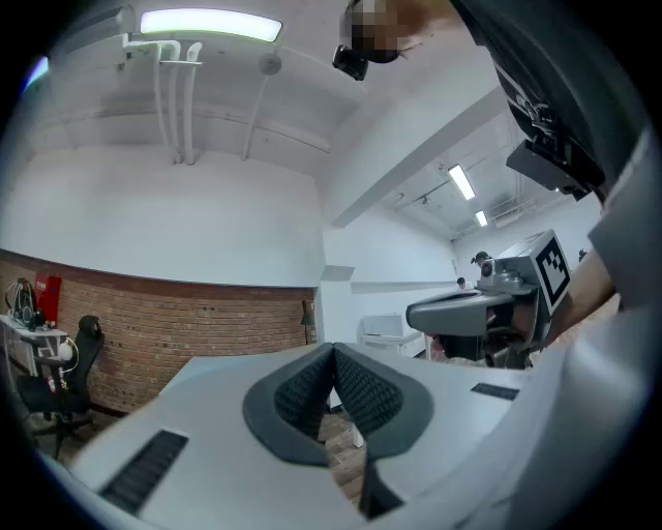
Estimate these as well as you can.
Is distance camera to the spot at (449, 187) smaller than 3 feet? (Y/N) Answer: N
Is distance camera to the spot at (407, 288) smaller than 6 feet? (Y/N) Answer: N
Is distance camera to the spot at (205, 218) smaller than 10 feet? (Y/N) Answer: Y
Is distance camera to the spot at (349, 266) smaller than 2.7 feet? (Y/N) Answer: N
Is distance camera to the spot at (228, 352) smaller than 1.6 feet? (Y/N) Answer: N
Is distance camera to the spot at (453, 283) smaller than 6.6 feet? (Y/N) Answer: N
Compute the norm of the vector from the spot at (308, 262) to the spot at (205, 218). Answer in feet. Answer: roughly 3.6 feet
